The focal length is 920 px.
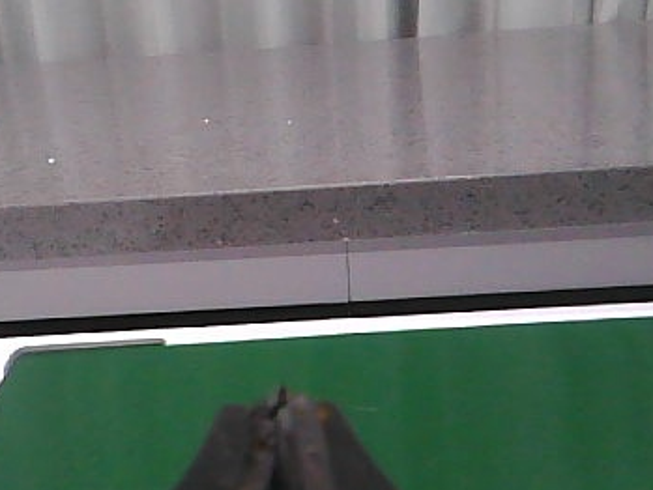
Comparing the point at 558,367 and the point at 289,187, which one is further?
the point at 289,187

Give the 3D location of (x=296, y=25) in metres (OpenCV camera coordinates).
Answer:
(-0.038, -0.279, 1.167)

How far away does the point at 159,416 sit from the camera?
1.278ft

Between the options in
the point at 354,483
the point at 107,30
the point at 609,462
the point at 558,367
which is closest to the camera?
the point at 354,483

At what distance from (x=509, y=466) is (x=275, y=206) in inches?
11.55

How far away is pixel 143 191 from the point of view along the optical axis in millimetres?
605

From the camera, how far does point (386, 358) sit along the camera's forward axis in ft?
1.40

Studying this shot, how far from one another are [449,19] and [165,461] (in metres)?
0.92

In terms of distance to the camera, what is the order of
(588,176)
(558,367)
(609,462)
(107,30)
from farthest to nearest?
(107,30)
(588,176)
(558,367)
(609,462)

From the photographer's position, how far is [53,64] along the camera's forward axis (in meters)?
1.15

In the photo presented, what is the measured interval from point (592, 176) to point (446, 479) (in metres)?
0.31

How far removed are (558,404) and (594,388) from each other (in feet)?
0.07

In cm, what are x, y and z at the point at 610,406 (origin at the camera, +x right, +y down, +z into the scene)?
(11.4, 6.5, 37.6)

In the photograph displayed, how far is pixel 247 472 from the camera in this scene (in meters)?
0.10

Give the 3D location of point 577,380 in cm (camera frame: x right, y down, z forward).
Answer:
(10.6, 5.8, 39.8)

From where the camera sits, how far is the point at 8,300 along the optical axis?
62.9 cm

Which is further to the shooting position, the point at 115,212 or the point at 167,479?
the point at 115,212

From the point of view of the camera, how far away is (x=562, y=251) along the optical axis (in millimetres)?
620

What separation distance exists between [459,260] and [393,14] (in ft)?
2.04

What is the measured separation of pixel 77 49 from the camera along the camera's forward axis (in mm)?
1150

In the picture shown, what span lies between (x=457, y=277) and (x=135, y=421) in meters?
0.30

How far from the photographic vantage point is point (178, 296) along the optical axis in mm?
631

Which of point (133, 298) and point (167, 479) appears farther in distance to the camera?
point (133, 298)
